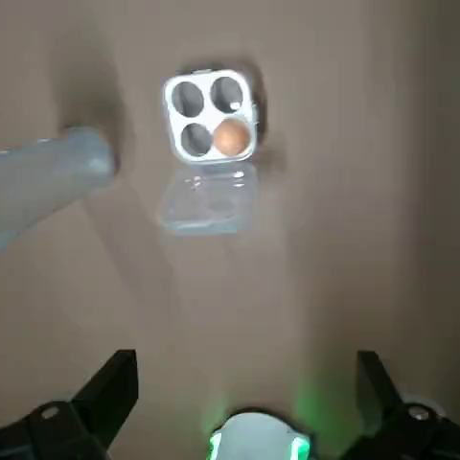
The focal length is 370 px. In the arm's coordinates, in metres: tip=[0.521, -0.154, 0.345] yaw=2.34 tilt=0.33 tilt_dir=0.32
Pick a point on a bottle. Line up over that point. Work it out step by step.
Bottle: at (12, 187)
Going straight down, the gripper lands at: (306, 164)
Offset right in the image ≈ -0.272 m
Offset up in the image ≈ 0.008 m, ignoring height (the point only appears below the landing spot because of the viewpoint)
Image right, in the arm's axes = (cos(yaw), sin(yaw)) = (cos(2.34), sin(2.34)) = (-0.696, 0.718)
Image up, in the arm's axes = (-sin(yaw), cos(yaw)) = (-0.718, -0.696)
Move = offset right × image right + offset up × image up = -0.272 × (-0.696, 0.718) + 0.008 × (-0.718, -0.696) = (0.184, -0.201) m
Target = tip + move = (0.521, -0.154) + (0.184, -0.201) = (0.705, -0.355) m
Length of the move = √(0.184² + (-0.201)²) = 0.273 m
Lined up to begin with (within 0.02 m)? 0.273 ≥ 0.02, so no
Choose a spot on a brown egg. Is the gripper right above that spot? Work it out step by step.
Brown egg: at (232, 134)
Going straight down, the gripper lands at: (306, 164)
Offset right in the image ≈ -0.081 m
Offset up in the image ≈ 0.043 m
Image right, in the arm's axes = (cos(yaw), sin(yaw)) = (cos(2.34), sin(2.34)) = (-0.696, 0.718)
Image up, in the arm's axes = (-sin(yaw), cos(yaw)) = (-0.718, -0.696)
Move = offset right × image right + offset up × image up = -0.081 × (-0.696, 0.718) + 0.043 × (-0.718, -0.696) = (0.026, -0.088) m
Target = tip + move = (0.521, -0.154) + (0.026, -0.088) = (0.547, -0.242) m
Length of the move = √(0.026² + (-0.088)²) = 0.092 m
Lined up (within 0.02 m)? 0.092 ≥ 0.02, so no
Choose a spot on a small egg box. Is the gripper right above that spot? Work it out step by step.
Small egg box: at (202, 98)
Going straight down, the gripper lands at: (306, 164)
Offset right in the image ≈ -0.122 m
Offset up in the image ≈ 0.079 m
Image right, in the arm's axes = (cos(yaw), sin(yaw)) = (cos(2.34), sin(2.34)) = (-0.696, 0.718)
Image up, in the arm's axes = (-sin(yaw), cos(yaw)) = (-0.718, -0.696)
Move = offset right × image right + offset up × image up = -0.122 × (-0.696, 0.718) + 0.079 × (-0.718, -0.696) = (0.028, -0.143) m
Target = tip + move = (0.521, -0.154) + (0.028, -0.143) = (0.549, -0.297) m
Length of the move = √(0.028² + (-0.143)²) = 0.146 m
Lined up (within 0.02 m)? 0.146 ≥ 0.02, so no
